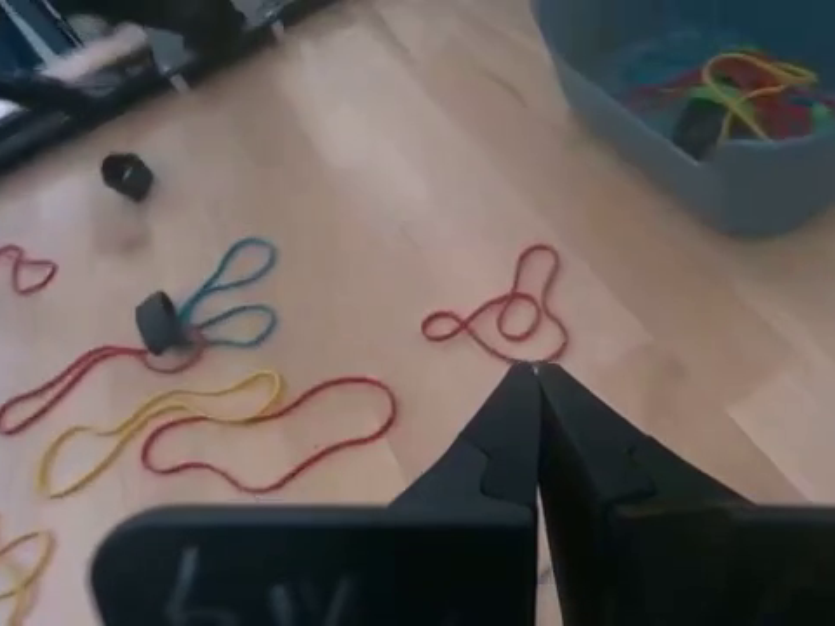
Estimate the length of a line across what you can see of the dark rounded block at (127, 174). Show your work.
Real size ≈ 4.3 cm
Edge pixels: (103, 160), (150, 187)
Size in the image = √((150 - 103)² + (187 - 160)²) = 54 px
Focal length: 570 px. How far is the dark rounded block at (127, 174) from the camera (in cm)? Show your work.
Distance from the camera = focal length · real size / size in the image = 570 · 4.3 / 54 = 45.4 cm
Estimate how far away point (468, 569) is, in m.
0.034
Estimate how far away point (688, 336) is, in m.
0.273
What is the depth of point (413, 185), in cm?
38.2
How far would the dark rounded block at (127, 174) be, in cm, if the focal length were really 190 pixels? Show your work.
Distance from the camera = focal length · real size / size in the image = 190 · 4.3 / 54 = 15.1 cm
